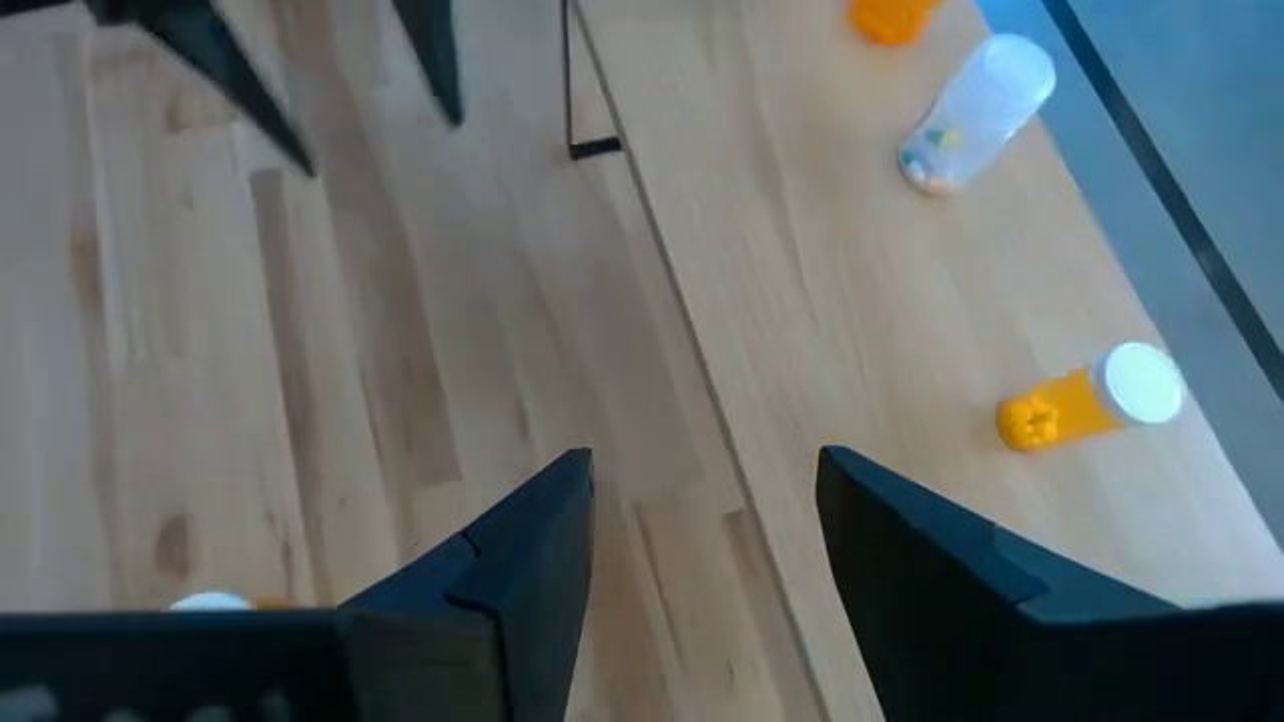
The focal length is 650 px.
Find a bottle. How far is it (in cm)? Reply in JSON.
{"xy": [1000, 87], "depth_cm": 24.0}
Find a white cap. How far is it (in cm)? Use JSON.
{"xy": [1138, 384], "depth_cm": 20.0}
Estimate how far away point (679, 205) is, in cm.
27.3
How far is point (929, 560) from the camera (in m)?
0.071
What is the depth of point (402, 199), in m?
0.420
